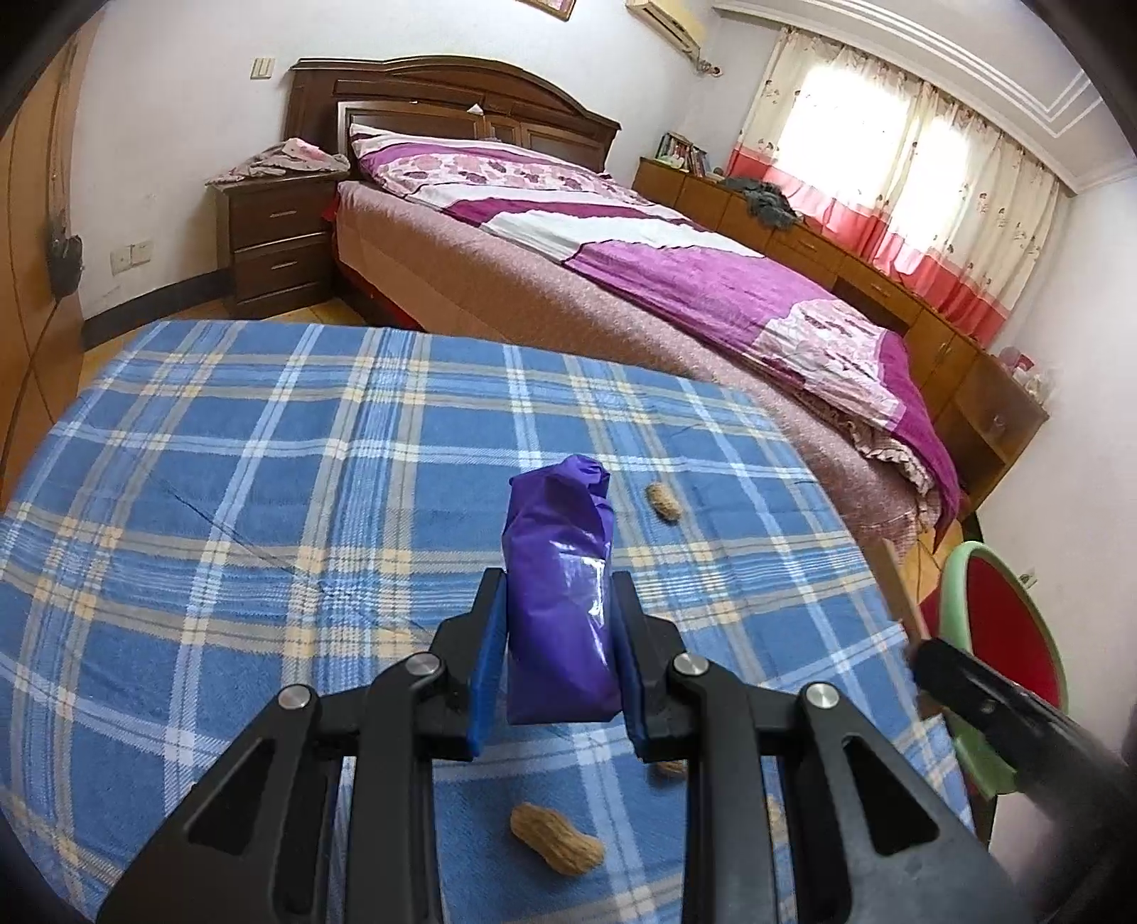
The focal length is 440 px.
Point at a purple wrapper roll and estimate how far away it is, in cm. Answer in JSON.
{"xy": [558, 569], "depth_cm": 11.1}
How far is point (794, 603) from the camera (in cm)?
21.2
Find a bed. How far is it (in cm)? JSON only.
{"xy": [640, 299], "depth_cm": 77.3}
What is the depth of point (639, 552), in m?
0.21
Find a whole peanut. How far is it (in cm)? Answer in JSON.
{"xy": [558, 839], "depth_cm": 9.7}
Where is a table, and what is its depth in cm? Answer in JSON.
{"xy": [214, 498], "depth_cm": 15.6}
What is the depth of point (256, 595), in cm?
13.5
